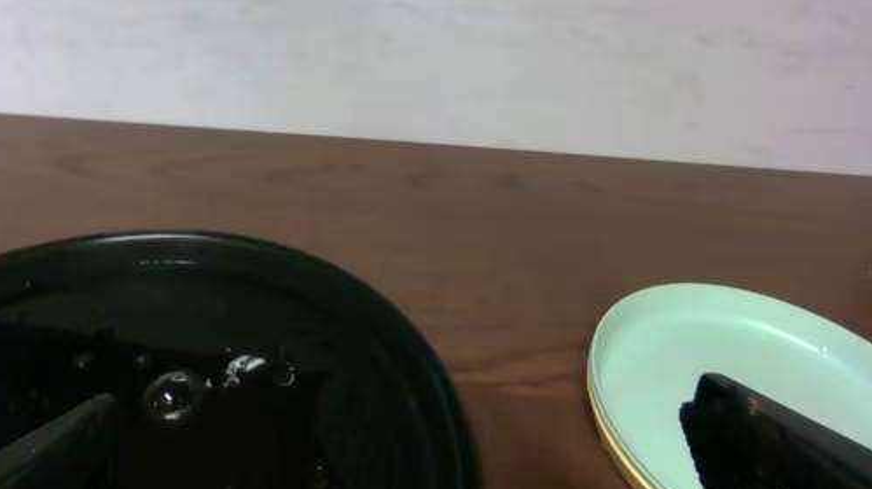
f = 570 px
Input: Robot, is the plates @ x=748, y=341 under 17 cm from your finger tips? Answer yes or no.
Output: No
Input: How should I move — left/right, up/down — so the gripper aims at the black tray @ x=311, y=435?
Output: 4.2 cm left, 14.6 cm down
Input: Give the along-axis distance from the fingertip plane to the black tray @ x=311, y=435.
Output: 14.5 cm
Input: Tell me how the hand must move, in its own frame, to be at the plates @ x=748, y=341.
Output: 21.6 cm right, 13.7 cm down, 21.4 cm forward
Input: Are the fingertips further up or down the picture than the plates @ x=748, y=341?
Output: Down
